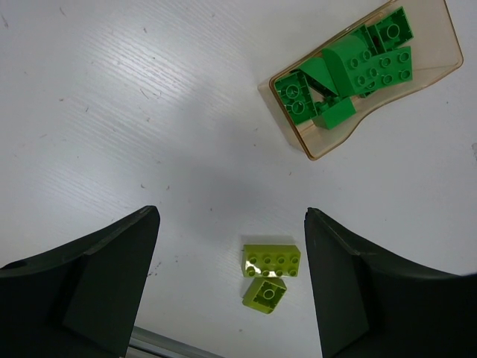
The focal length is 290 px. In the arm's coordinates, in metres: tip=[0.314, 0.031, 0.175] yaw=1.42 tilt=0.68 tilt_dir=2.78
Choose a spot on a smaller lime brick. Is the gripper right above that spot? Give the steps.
Smaller lime brick: at (265, 292)
Spot straight below the gripper: (207, 163)
Offset right in the image: about 0.064 m
Offset up in the image: about -0.151 m
Image right, in the arm's axes = (cos(yaw), sin(yaw)) = (cos(1.42), sin(1.42)) = (0.150, 0.989)
Image up, in the arm's axes = (-sin(yaw), cos(yaw)) = (-0.989, 0.150)
Move = offset right * image right + offset up * image up = 0.064 * (0.150, 0.989) + (-0.151) * (-0.989, 0.150) = (0.159, 0.041) m
Target = tip + move = (0.314, 0.031) + (0.159, 0.041) = (0.473, 0.072) m
Distance to move = sqrt(0.159^2 + 0.041^2) = 0.164 m
Lined up (within 0.02 m)? 0.164 >= 0.02, so no
